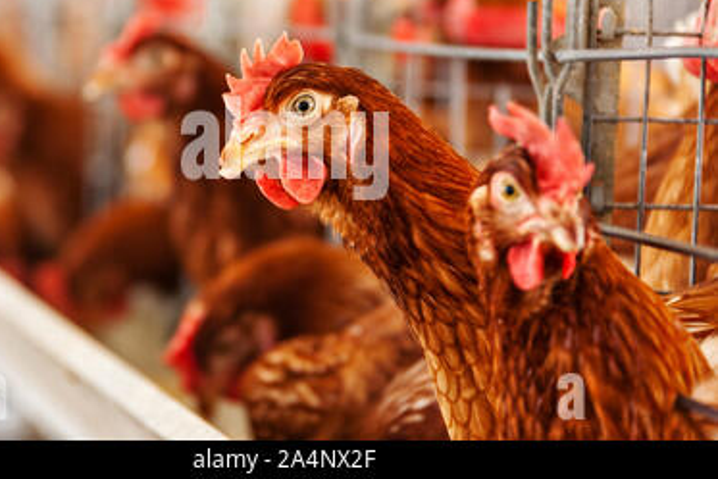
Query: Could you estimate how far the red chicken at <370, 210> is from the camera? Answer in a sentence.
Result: The red chicken at <370, 210> lies at roughly 0.669 metres from the camera.
